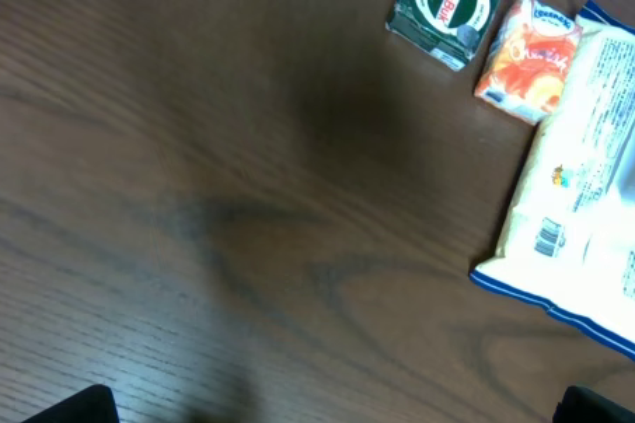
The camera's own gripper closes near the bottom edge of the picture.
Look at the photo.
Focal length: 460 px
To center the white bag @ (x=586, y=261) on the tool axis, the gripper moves 16.5 cm right and 6.2 cm down.
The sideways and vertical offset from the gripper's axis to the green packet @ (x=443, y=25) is 7.2 cm right and 7.6 cm up.
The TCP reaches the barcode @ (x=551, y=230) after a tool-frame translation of 14.4 cm right, 4.5 cm down and 20.2 cm forward.
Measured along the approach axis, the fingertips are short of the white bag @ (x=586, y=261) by 19.1 cm.
